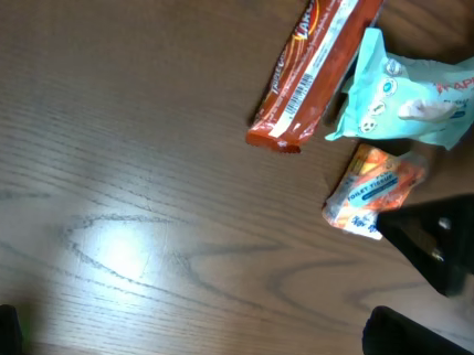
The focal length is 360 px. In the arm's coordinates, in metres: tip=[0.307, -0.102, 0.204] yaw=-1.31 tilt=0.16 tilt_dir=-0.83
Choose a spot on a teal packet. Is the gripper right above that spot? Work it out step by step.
Teal packet: at (415, 97)
Spot straight below the gripper: (152, 142)
Gap right in the picture ≈ 0.190 m
Gap up in the picture ≈ 0.041 m
Picture right, in the arm's axes = (cos(yaw), sin(yaw)) = (cos(-1.31), sin(-1.31)) = (0.258, -0.966)
Picture up, in the arm's axes = (-sin(yaw), cos(yaw)) = (0.966, 0.258)
Move = gap right * picture right + gap up * picture up = 0.190 * (0.258, -0.966) + 0.041 * (0.966, 0.258) = (0.089, -0.173) m
Target = tip + move = (0.307, -0.102) + (0.089, -0.173) = (0.396, -0.275) m
Distance to move = sqrt(0.089^2 + (-0.173)^2) = 0.195 m
Lined up (within 0.02 m)? 0.195 >= 0.02, so no
